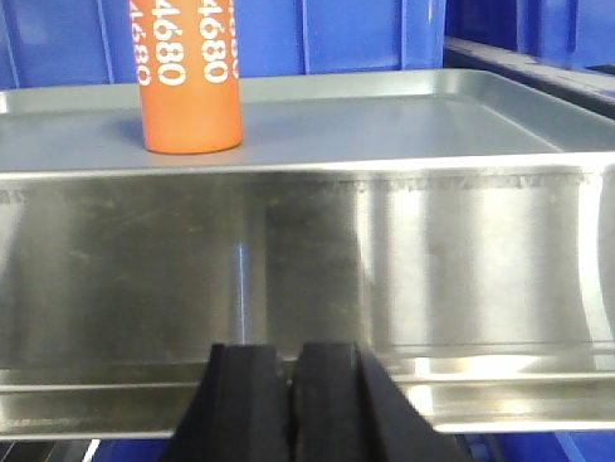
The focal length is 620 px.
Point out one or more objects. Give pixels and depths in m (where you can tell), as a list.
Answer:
- shallow silver tray (385, 125)
- orange capacitor (191, 57): 0.276 m

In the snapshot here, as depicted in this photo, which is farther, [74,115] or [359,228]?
[74,115]

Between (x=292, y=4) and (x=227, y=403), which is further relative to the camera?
(x=292, y=4)

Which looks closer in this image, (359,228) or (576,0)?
(359,228)

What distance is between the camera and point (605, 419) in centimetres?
24.1

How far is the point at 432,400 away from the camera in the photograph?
8.69 inches

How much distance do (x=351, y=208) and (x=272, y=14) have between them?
0.28m

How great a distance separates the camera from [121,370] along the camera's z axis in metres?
0.22

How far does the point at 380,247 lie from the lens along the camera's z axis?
0.20 m

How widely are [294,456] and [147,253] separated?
0.12 meters

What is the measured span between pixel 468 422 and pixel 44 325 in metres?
0.15

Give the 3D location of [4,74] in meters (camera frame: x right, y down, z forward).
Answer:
(-0.216, -0.111, 0.436)

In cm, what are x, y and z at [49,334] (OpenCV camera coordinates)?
(-8.9, 3.6, 21.3)

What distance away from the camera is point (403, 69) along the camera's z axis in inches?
17.46

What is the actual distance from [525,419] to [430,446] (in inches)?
6.61

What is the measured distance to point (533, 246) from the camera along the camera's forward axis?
7.94 inches

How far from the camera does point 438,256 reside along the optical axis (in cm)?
20.1

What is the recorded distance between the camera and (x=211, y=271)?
19.9cm
